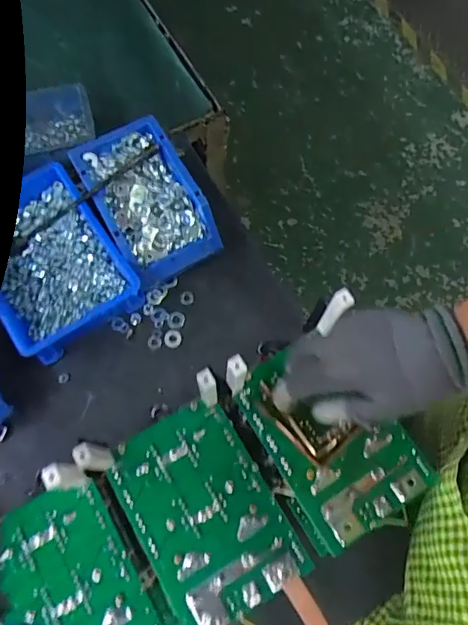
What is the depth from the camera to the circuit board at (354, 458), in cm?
43.1
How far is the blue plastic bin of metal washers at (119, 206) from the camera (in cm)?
60.9
